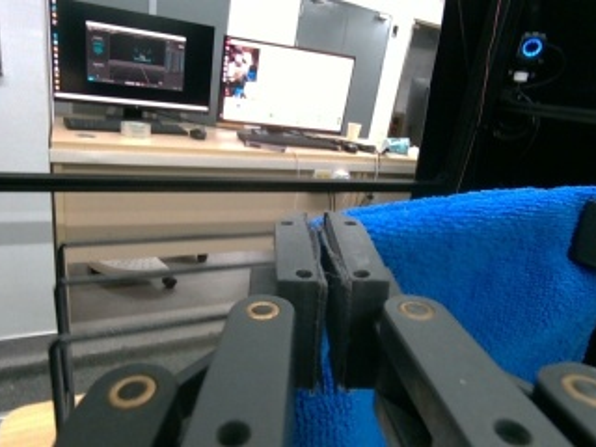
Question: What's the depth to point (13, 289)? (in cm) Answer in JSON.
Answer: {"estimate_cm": 118.3}

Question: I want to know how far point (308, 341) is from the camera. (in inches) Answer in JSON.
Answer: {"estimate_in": 3.2}

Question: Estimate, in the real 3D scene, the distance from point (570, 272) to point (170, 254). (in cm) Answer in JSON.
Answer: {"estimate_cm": 141.7}

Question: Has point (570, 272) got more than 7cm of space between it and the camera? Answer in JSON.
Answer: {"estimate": true}

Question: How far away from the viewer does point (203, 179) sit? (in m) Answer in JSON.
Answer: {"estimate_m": 1.070}

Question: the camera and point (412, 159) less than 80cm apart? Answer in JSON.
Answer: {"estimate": false}

